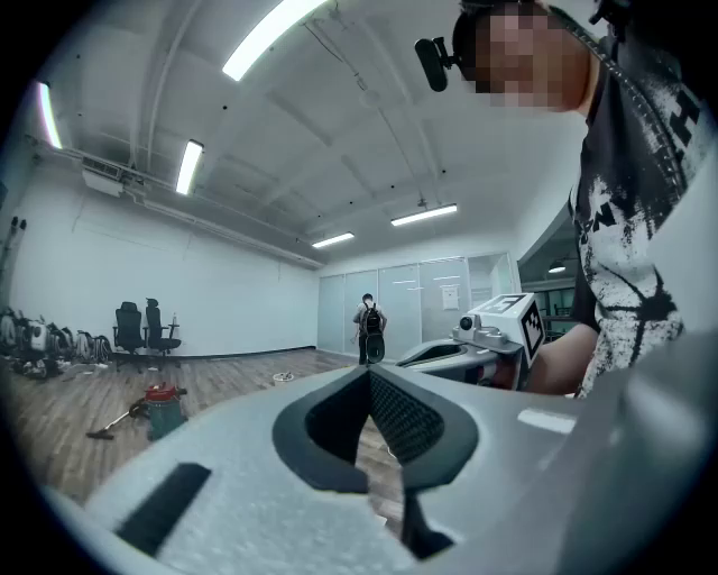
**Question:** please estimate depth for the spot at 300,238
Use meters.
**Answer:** 4.528 meters from the camera.

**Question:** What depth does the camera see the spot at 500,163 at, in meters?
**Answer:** Maybe 2.203 meters.

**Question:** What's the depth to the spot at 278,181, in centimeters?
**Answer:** Roughly 304.3 centimeters from the viewpoint.

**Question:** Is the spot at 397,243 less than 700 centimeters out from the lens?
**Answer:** Yes.

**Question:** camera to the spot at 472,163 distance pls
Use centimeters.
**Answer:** That's 239.5 centimeters.

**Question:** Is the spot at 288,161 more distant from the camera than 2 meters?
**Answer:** Yes.

